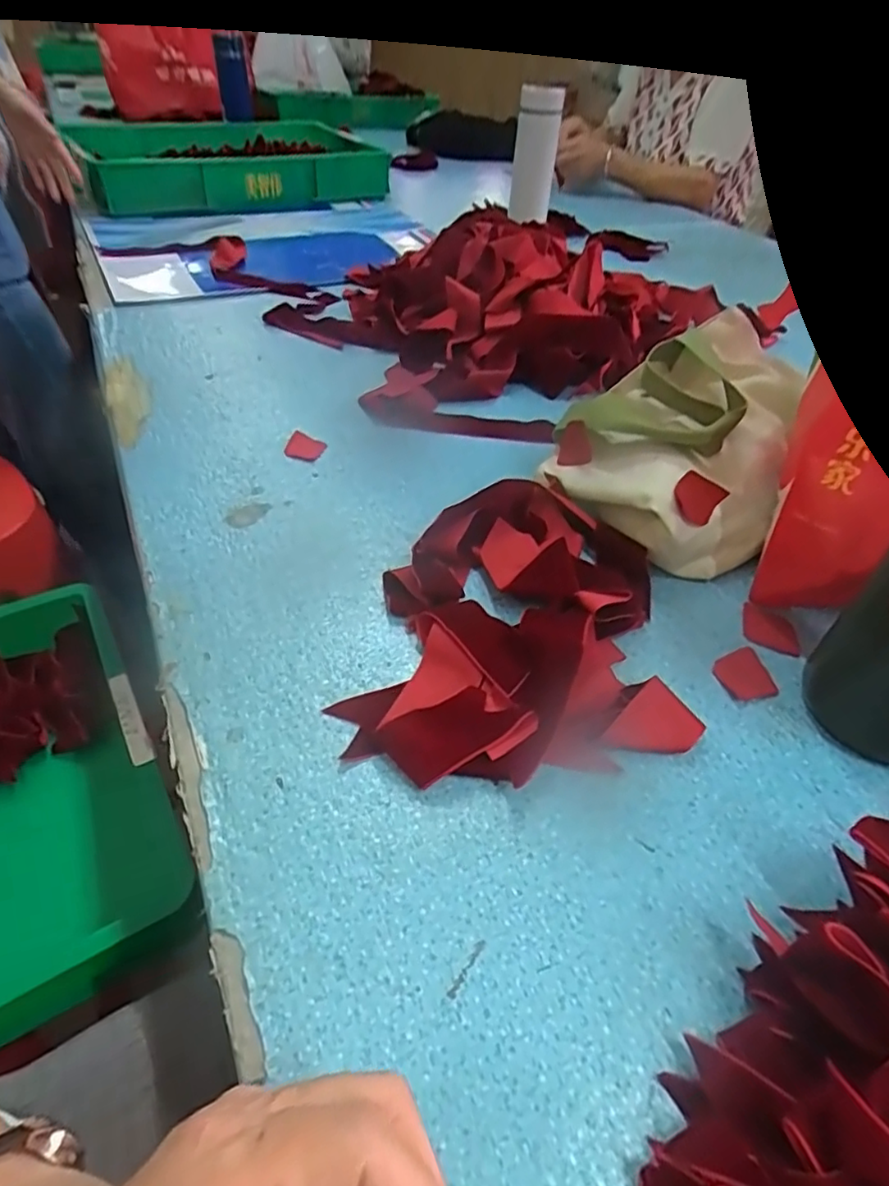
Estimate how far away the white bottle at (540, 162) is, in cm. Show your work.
Endpoints: (544, 85), (527, 223)
Actual size ≈ 20.9 cm
Apparent size = √((544 - 527)² + (223 - 85)²) = 139 px
Focal length ≈ 620 px
Distance = focal length · actual size / apparent size = 620 · 20.9 / 139 = 93.2 cm
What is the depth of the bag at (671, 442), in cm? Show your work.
Endpoints: (747, 315), (592, 516)
Actual size ≈ 20.3 cm
Apparent size = √((747 - 592)² + (516 - 315)²) = 254 px
Distance = focal length · actual size / apparent size = 620 · 20.3 / 254 = 49.6 cm
